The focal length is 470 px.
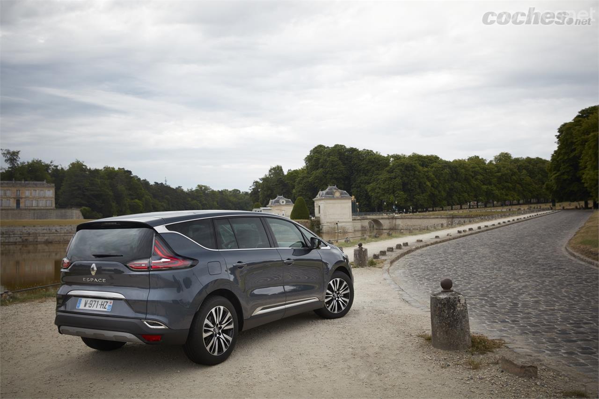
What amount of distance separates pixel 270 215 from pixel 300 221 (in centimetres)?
5421

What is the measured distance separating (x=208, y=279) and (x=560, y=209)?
8545 centimetres

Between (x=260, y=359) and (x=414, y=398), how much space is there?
194cm

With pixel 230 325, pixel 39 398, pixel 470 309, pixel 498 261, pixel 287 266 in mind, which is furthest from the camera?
pixel 498 261

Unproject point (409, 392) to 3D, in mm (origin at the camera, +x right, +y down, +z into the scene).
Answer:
(1064, 1861, 4555)

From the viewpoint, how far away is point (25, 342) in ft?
22.3

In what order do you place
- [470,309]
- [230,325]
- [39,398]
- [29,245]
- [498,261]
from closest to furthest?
[39,398]
[230,325]
[470,309]
[498,261]
[29,245]

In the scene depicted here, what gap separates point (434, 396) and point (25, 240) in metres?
70.2

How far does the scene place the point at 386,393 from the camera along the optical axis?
14.8ft

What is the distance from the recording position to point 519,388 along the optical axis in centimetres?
462

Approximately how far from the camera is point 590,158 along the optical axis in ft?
136

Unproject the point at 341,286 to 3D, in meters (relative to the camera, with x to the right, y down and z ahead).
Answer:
(0.69, 1.43, 7.77)

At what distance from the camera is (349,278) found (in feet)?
26.2

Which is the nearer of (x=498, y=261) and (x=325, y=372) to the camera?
(x=325, y=372)

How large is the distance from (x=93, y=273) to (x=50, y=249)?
60445 millimetres

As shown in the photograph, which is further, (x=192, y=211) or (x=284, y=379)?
(x=192, y=211)

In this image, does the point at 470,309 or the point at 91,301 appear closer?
the point at 91,301

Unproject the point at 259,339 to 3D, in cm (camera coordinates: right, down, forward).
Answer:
(-56, 193, 651)

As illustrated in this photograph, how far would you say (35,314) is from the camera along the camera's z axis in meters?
8.88

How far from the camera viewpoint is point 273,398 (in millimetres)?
4418

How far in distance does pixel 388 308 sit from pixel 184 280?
482 cm

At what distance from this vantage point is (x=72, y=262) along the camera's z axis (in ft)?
17.8

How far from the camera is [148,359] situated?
5703mm
